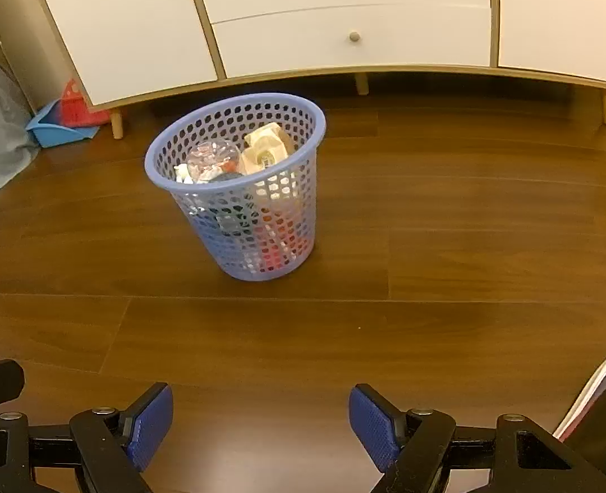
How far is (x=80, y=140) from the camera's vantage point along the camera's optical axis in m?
1.20

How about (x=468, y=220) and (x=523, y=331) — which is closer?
(x=523, y=331)

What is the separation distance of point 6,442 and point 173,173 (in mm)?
569

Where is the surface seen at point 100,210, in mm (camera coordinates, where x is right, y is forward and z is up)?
(-463, 877, 91)

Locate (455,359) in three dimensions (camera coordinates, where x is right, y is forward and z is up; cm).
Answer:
(21.1, 52.2, -14.6)

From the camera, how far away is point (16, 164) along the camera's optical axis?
1122 millimetres

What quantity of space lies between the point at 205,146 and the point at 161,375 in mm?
348

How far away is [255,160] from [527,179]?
23.64 inches

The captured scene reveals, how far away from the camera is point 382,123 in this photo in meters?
1.01

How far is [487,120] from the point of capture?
994mm

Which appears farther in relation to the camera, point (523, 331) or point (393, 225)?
point (393, 225)

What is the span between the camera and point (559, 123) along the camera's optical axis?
0.99 m

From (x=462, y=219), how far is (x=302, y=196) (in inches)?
12.94

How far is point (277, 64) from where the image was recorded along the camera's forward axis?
90.5 cm

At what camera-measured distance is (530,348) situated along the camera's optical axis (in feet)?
1.70

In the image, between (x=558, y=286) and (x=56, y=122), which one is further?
(x=56, y=122)

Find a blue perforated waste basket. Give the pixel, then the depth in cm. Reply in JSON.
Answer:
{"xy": [160, 157], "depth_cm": 57.2}

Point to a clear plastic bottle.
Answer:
[212,155]

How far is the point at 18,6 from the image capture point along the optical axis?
0.93 m
